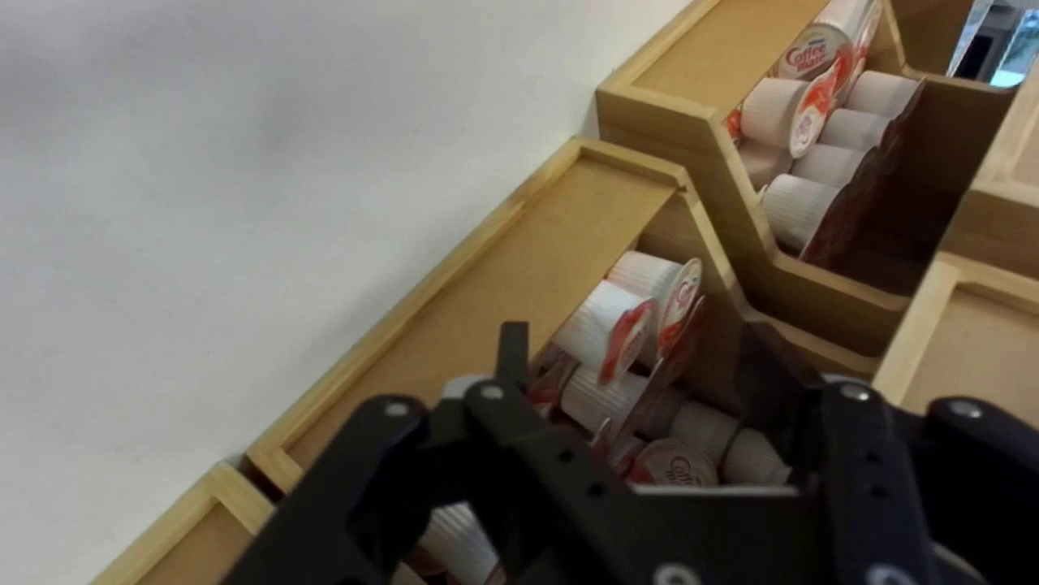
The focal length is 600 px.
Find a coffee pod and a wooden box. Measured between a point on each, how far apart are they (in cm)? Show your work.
Coffee pod: at (601, 335), depth: about 18.0 cm
Wooden box: at (607, 200), depth: about 21.1 cm
Gap across the image: about 4.6 cm
Depth gap = 21.1 - 18.0 = 3.1 cm
Total distance = sqrt(gap across the image^2 + depth gap^2) = sqrt(4.6^2 + 3.1^2) = 5.5 cm
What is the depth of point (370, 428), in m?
0.109
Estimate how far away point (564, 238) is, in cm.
20.3
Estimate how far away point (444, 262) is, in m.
0.199
